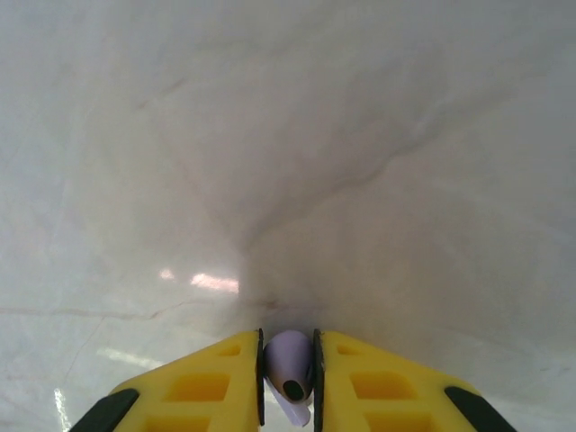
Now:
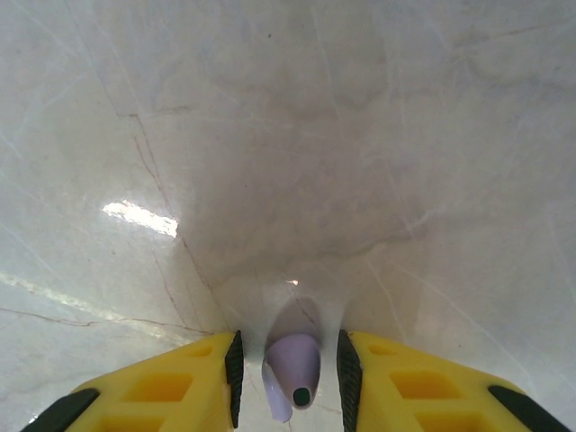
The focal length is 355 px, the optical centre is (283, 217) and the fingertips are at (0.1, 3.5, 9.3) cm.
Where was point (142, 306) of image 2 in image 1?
[192, 286]
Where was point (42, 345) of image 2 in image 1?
[125, 344]
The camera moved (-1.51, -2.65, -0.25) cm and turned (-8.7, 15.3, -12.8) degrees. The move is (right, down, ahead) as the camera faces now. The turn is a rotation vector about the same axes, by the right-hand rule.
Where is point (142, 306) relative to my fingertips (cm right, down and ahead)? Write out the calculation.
In image 1: (192, 286)
Lens distortion: small
With the camera's turn undone = (192, 286) rotated by (8.7, -15.3, 12.8) degrees = (75, 201)
Parallax in y = 201 − 306 = -105 px
Pixels from centre = 201 − 217 = -16 px
Depth = (focal length × move down − pixels from centre × move ahead) / parallax = (355 × (-2.65) − (-16) × (-0.25)) / (-105) = (-940.75 − 4) / (-105) = -944.75 / (-105) = 9.0 cm
Right of the camera = (x − centre x) × depth / focal length = (142 − 283) × 9.0 / 355 = -3.6 cm
Down from the camera = (y − centre y) × depth / focal length = (306 − 217) × 9.0 / 355 = 2.3 cm
From the fingertips = (right, down, depth) − fingertips = (-3.6, 2.3, 9.0) − (0.1, 3.5, 9.3) = (-3.7, -1.2, -0.3) cm
Between the fingers? maybe
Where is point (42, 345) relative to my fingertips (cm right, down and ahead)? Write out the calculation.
In image 1: (125, 344)
Lens distortion: small
With the camera's turn undone = (125, 344) rotated by (8.7, -15.3, 12.8) degrees = (-21, 249)
Parallax in y = 249 − 345 = -96 px
Pixels from centre = 249 − 217 = 32 px
Depth = (focal length × move down − pixels from centre × move ahead) / parallax = (355 × (-2.65) − 32 × (-0.25)) / (-96) = (-940.75 − (-8)) / (-96) = -932.75 / (-96) = 9.7 cm
Right of the camera = (x − centre x) × depth / focal length = (42 − 283) × 9.7 / 355 = -6.6 cm
Down from the camera = (y − centre y) × depth / focal length = (345 − 217) × 9.7 / 355 = 3.5 cm
From the fingertips = (right, down, depth) − fingertips = (-6.6, 3.5, 9.7) − (0.1, 3.5, 9.3) = (-6.7, 0.0, 0.4) cm
Between the fingers? no
